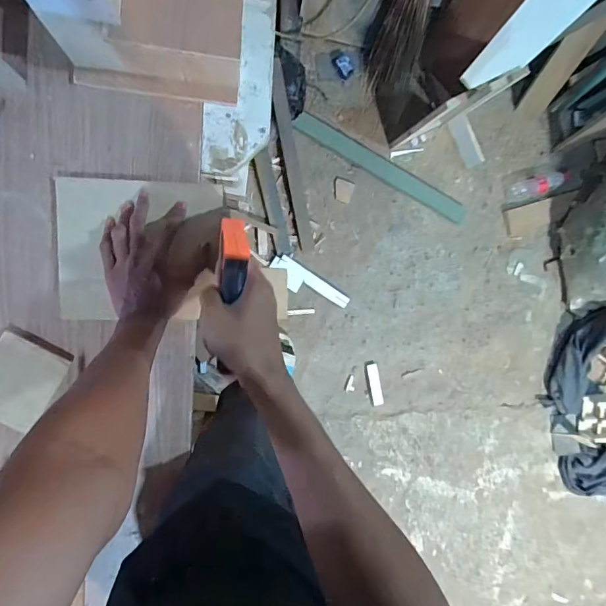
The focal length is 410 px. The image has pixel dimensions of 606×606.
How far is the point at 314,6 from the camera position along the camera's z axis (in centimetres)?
115.9

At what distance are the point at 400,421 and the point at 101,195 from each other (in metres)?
1.197

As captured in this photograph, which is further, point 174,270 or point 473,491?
point 473,491

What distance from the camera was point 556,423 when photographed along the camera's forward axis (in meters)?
1.482

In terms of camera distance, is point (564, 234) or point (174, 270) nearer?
point (174, 270)

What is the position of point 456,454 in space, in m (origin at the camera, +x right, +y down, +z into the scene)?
(0.541, 0.534, 1.438)

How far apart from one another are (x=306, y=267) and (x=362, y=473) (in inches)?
28.08

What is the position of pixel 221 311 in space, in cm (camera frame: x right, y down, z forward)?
(-7.0, 0.7, 35.2)

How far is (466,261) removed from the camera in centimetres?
138.4

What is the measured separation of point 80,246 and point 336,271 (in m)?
0.905

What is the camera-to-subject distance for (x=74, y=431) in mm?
266

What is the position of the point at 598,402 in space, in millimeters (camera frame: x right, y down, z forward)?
(1054, 354, 1452)

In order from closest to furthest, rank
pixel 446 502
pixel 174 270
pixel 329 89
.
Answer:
pixel 174 270
pixel 329 89
pixel 446 502

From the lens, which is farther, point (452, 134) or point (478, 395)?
point (478, 395)

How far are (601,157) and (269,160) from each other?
1.083m

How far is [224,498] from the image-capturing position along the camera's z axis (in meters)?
0.455

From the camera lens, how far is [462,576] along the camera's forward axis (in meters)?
1.467

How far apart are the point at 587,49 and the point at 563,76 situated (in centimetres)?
8.3

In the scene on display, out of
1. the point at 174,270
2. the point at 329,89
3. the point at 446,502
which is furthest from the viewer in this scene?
the point at 446,502

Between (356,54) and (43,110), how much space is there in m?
1.013

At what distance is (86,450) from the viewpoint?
0.842 feet

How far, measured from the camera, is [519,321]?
1.419 metres

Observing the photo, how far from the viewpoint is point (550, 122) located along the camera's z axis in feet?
4.379
